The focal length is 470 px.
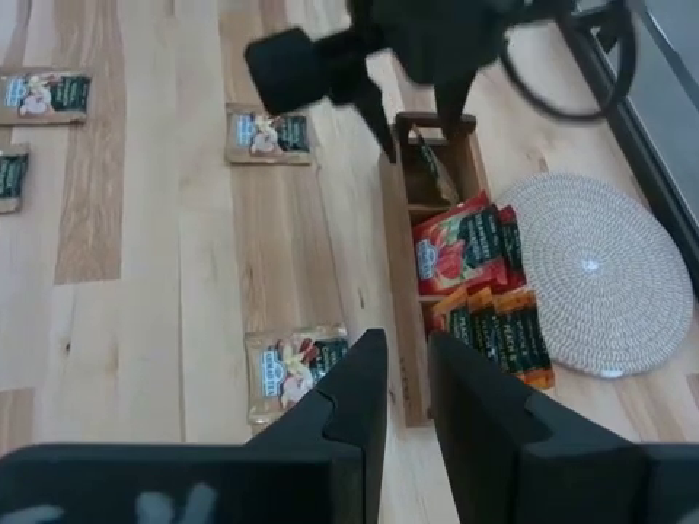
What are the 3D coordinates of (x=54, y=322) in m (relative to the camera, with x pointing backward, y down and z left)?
(-0.341, 0.043, 0.210)

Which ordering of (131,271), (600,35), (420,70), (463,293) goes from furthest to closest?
(600,35) → (131,271) → (463,293) → (420,70)

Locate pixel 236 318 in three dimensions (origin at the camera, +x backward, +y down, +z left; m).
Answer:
(-0.360, 0.042, 0.085)

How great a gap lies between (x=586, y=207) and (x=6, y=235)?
1.613 ft

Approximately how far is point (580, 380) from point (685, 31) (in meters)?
2.61

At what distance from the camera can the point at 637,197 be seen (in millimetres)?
463

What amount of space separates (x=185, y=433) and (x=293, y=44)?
25.5 centimetres

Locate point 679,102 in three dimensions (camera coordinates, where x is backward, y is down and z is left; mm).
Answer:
(-1969, -681, -1408)

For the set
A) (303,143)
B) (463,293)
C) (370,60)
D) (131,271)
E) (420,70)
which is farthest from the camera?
(370,60)

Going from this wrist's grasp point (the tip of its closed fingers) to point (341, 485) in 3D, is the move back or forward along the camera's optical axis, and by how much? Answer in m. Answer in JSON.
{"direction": "back", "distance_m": 0.066}

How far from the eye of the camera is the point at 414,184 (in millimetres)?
428

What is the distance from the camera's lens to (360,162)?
440 millimetres

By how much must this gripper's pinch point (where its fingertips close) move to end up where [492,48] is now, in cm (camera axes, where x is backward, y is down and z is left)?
(-12.2, -12.4, -5.7)

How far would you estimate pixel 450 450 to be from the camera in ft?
0.29

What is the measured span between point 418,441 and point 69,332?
0.856 feet

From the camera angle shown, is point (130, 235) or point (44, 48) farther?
point (44, 48)

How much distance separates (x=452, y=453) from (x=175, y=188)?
0.37 m

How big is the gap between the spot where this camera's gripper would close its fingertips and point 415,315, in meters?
0.23

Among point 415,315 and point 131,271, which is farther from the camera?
point 131,271

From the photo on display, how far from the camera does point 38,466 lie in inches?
1.45

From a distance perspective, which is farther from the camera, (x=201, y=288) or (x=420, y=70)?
(x=201, y=288)

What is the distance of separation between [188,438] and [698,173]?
214.5 cm

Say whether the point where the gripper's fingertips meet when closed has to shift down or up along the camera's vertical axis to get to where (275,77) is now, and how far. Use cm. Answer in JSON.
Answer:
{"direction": "up", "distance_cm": 11.7}

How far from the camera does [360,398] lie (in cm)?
7.2

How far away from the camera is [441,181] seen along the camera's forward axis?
0.41 meters

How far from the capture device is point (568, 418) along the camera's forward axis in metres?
0.06

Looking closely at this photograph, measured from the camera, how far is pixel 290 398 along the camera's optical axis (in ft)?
1.10
